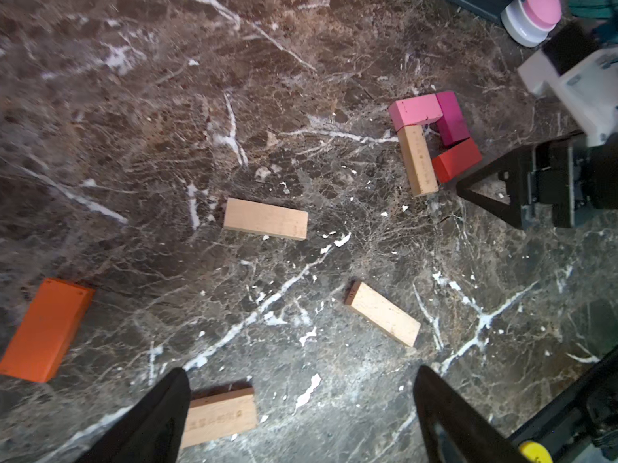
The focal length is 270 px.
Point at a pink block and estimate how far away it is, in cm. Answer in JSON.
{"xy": [417, 111], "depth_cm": 30.9}
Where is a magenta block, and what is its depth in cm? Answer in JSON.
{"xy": [451, 125], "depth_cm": 32.1}
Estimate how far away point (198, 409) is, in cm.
20.1
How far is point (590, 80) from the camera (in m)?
0.206
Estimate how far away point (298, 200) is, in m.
0.267
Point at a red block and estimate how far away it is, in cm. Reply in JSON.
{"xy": [462, 157], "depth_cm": 31.6}
